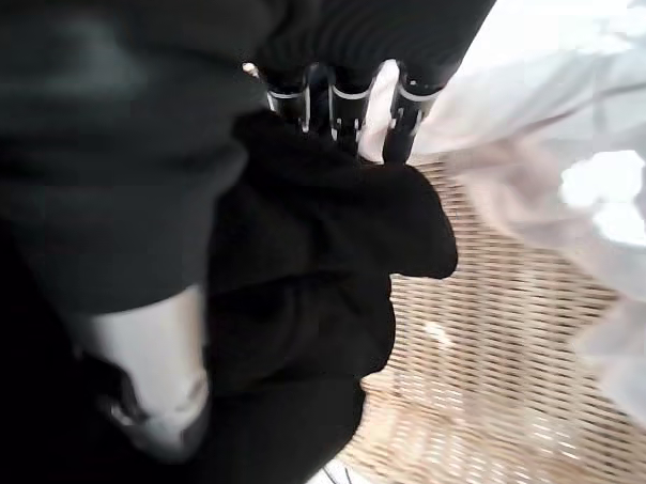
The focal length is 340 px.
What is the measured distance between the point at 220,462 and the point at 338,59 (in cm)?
10.6

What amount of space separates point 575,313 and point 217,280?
265mm

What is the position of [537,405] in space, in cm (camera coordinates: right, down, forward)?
(15.7, 12.1, 25.5)

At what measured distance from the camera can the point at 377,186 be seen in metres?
0.110

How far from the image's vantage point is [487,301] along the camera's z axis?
0.896ft

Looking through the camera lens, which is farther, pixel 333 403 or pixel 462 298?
pixel 462 298

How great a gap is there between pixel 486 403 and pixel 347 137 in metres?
0.243

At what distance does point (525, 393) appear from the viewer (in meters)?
0.259

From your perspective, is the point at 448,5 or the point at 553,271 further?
the point at 553,271

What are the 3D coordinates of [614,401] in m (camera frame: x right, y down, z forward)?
(0.197, 0.108, 0.235)

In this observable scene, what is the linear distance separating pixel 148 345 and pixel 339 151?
0.275ft

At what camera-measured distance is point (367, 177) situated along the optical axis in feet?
0.359

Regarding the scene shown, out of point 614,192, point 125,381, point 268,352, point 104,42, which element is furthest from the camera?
point 614,192

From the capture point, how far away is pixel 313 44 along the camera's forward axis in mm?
76

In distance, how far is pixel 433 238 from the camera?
117mm

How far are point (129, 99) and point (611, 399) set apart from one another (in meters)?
0.319

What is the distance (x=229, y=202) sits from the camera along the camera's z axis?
0.088 meters

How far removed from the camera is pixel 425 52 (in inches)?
3.40

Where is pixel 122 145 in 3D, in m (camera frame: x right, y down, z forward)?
(-0.029, -0.014, 0.047)

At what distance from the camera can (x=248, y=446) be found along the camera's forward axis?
8.9 centimetres

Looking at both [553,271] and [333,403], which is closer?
[333,403]

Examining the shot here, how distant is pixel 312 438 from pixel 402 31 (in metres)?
0.111

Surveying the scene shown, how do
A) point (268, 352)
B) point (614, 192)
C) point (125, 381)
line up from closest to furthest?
point (125, 381) → point (268, 352) → point (614, 192)
